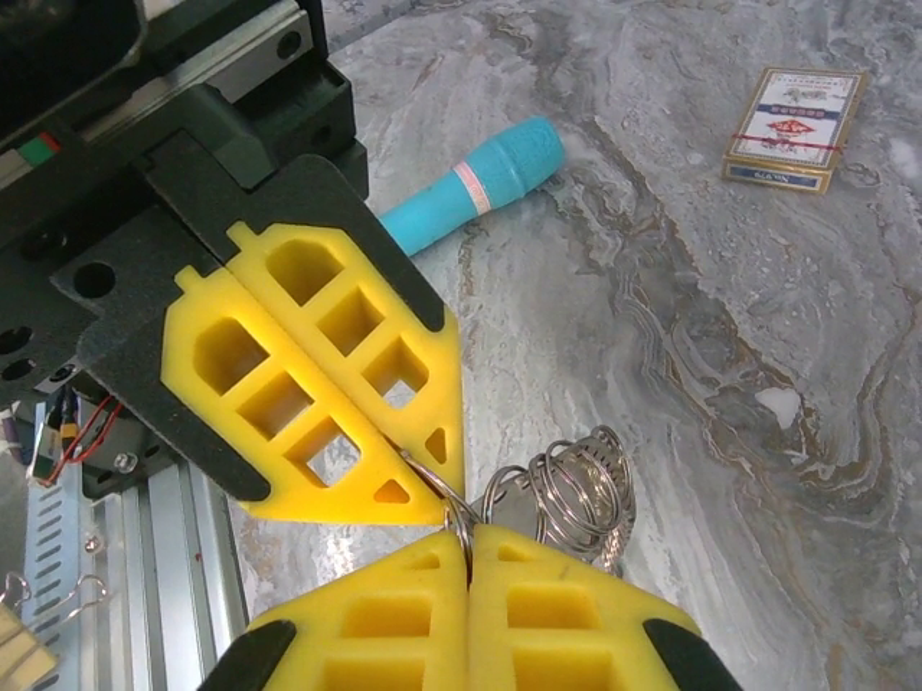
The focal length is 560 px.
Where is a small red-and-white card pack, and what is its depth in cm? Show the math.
Position in the image: (793, 128)
Edges: (748, 109), (844, 143)
Span in the image = sqrt((844 - 748)^2 + (143 - 109)^2) = 102 px
True span ≈ 6.0 cm
Depth = focal length * true span / span in the image = 560 * 6.0 / 102 = 32.9 cm
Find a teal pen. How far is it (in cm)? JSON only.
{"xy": [476, 176], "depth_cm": 36.3}
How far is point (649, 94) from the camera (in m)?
0.413
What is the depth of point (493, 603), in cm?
6.7
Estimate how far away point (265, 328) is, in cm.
9.3
